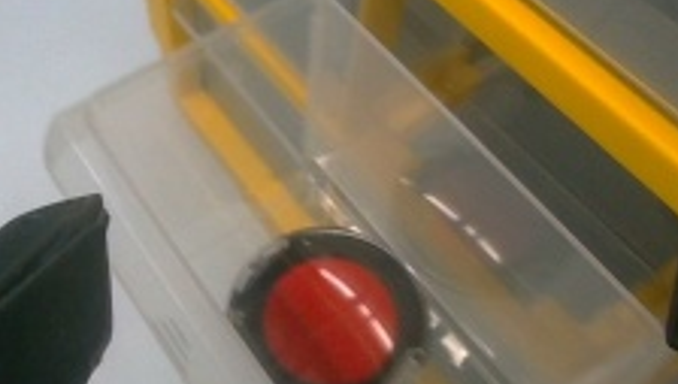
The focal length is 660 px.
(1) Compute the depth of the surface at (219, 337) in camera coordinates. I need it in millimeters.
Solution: 123
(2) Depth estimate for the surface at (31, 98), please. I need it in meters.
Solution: 0.390
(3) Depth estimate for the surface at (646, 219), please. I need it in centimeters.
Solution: 14.9
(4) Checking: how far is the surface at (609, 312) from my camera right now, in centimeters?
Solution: 14.1
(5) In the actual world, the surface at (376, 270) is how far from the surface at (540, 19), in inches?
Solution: 3.6
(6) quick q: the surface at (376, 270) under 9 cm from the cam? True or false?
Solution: false
